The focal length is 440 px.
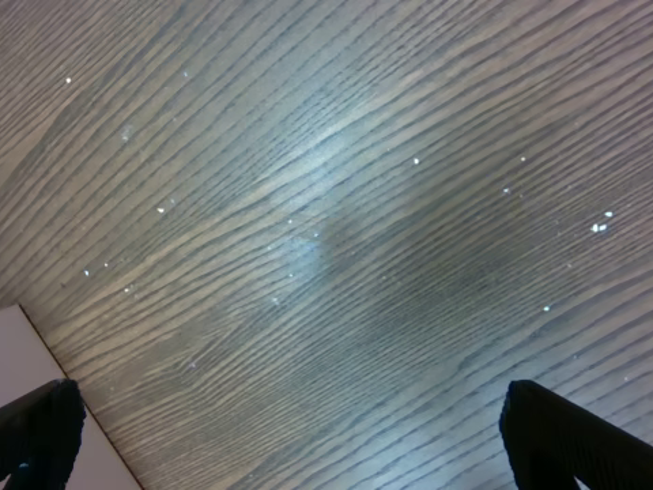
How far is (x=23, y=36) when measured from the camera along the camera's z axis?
0.284 metres

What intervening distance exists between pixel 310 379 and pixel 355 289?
70 mm

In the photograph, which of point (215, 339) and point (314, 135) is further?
point (215, 339)

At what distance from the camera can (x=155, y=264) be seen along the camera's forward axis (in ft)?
0.978

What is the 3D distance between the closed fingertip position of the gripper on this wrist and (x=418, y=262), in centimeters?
19.7

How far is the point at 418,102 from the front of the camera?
0.266 m

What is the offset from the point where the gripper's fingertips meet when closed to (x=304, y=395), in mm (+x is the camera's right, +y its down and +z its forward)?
(-7, 68, 205)

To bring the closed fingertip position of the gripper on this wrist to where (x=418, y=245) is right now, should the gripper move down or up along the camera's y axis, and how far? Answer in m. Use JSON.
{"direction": "up", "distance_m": 0.034}

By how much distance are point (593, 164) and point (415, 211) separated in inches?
3.96

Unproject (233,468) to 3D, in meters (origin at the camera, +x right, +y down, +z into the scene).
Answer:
(-0.068, 0.162, 0.314)

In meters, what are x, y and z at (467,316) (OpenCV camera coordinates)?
(0.086, 0.044, 0.281)

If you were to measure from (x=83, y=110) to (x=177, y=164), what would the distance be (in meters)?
0.078

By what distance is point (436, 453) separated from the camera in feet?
0.971

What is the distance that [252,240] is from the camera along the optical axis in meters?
0.289

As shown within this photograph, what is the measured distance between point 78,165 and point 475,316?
0.283 meters

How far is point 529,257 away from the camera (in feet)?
0.893

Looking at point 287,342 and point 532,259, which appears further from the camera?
point 287,342

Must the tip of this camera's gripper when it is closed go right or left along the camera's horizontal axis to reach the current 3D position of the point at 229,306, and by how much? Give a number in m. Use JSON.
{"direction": "left", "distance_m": 0.058}

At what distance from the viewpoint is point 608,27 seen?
0.824ft

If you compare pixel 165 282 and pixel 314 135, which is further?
pixel 165 282

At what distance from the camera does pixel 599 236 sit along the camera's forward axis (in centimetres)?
26.7

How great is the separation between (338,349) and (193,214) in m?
0.131

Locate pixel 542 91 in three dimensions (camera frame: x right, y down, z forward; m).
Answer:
(0.121, -0.086, 0.259)

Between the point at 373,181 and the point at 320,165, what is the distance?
34mm

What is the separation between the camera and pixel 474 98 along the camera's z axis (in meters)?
0.263
